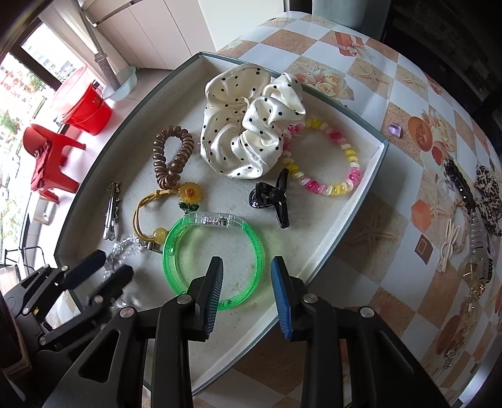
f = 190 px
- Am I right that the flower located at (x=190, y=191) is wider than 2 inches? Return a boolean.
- false
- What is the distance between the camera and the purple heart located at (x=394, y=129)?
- approx. 5.7 inches
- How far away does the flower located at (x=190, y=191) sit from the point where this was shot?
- approx. 5.9 inches
